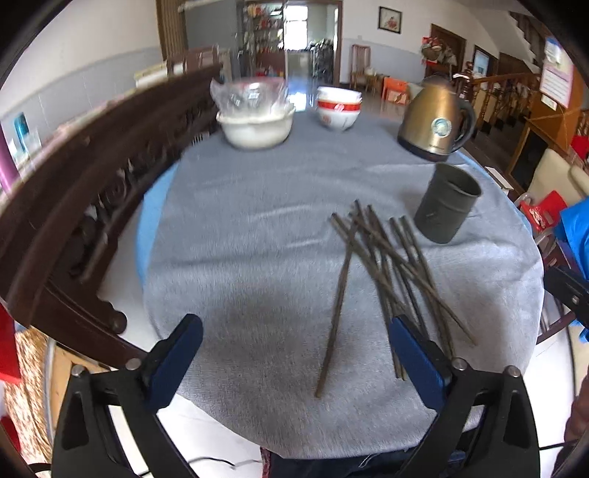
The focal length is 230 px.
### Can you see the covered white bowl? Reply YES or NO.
YES

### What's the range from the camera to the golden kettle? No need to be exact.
37 cm

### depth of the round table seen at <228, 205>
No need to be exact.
33 cm

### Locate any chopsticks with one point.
<383, 264>

